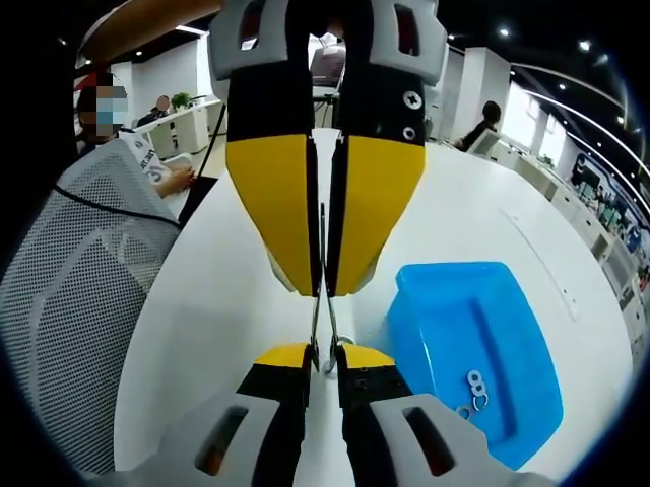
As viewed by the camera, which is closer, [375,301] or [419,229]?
[375,301]

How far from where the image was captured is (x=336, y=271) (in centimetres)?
6.1

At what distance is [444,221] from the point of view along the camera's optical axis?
28.5 centimetres

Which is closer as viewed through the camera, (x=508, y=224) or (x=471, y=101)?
(x=508, y=224)

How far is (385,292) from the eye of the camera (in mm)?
188

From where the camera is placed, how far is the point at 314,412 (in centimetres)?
11.1

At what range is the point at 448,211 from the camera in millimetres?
309

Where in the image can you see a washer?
[344, 342]

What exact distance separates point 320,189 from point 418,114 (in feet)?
0.926

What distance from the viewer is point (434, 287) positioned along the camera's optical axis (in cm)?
15.3

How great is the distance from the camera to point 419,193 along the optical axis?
1.126 ft

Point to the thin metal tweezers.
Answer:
(323, 275)

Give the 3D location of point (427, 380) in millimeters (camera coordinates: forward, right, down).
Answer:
(91, 54, 72)

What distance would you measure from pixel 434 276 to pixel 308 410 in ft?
0.425

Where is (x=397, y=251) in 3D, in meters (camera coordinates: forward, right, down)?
(0.230, 0.078, 0.004)

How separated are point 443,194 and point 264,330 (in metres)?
0.374

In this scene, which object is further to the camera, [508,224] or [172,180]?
[172,180]

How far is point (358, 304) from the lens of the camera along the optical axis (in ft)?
0.582

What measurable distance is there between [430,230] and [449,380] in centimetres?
19.4
